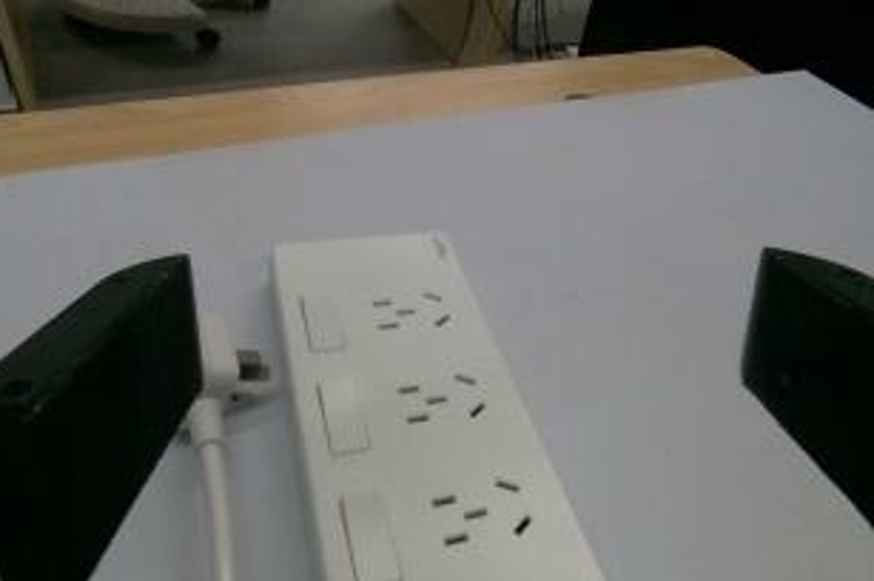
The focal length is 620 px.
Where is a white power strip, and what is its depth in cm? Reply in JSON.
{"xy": [439, 508], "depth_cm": 20.1}
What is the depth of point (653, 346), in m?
0.30
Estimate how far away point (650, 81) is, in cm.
57.6
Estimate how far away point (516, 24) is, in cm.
175.1
